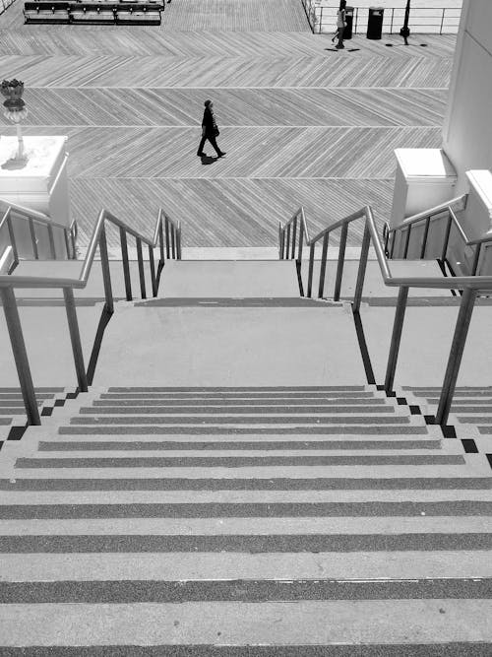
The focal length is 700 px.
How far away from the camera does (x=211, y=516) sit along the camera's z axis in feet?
7.94

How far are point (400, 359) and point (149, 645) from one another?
309 centimetres

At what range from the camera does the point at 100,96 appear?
16375 millimetres

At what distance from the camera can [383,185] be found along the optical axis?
13.0 meters

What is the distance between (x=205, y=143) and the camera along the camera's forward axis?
14172 millimetres

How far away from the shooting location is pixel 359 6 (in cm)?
2380

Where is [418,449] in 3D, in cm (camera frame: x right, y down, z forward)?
(74, 52, 297)

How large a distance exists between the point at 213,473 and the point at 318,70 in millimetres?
17033

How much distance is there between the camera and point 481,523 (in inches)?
93.8

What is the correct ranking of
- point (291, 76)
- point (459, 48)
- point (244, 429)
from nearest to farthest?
point (244, 429) < point (459, 48) < point (291, 76)

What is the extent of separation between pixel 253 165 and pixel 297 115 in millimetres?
2642

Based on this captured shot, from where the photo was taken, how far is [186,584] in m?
2.08

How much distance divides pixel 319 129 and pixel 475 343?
36.2 feet

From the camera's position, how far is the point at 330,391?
4152 millimetres

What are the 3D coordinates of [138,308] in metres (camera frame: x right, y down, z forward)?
(-0.87, -0.16, 5.66)

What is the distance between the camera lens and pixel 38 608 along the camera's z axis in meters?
1.98

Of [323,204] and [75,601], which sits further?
[323,204]

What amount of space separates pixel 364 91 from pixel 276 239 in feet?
23.2

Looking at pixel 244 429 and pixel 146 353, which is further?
pixel 146 353

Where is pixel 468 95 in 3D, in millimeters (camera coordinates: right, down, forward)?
(3378, -3535, 10562)

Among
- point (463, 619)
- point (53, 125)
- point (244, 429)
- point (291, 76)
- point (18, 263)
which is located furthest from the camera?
point (291, 76)

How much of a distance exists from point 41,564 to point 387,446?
151cm

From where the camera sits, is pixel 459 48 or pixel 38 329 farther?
pixel 459 48
